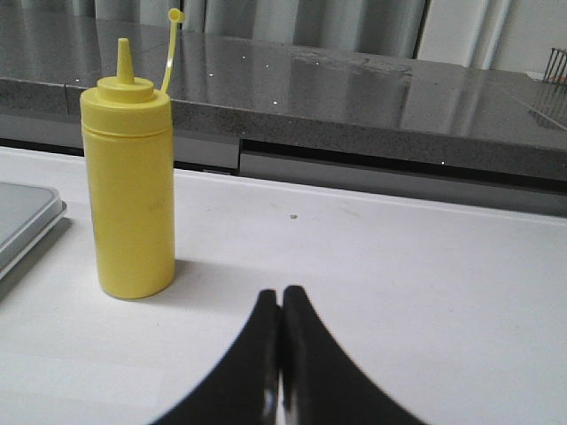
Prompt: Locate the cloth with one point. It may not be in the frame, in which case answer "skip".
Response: skip

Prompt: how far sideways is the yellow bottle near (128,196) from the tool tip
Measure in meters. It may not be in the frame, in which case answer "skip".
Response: 0.114 m to the left.

